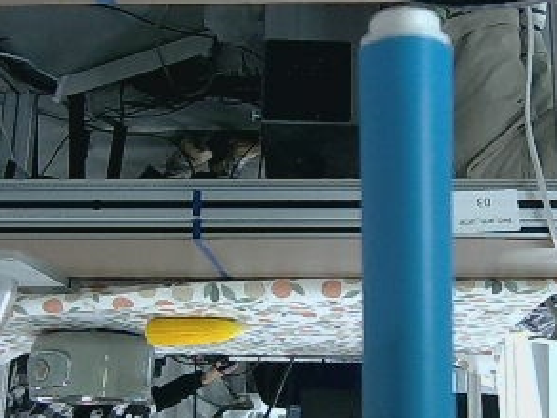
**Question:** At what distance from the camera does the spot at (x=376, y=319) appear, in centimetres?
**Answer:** approx. 11.8 cm

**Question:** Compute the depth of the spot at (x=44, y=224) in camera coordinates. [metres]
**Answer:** approx. 0.888 m

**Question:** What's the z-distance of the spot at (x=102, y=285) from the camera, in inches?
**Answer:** approx. 43.1 in

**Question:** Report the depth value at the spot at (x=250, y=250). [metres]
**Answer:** approx. 0.930 m

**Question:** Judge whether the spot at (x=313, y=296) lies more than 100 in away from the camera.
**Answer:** nope

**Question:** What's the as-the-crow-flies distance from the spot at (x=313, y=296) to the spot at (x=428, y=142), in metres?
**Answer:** approx. 0.947 m

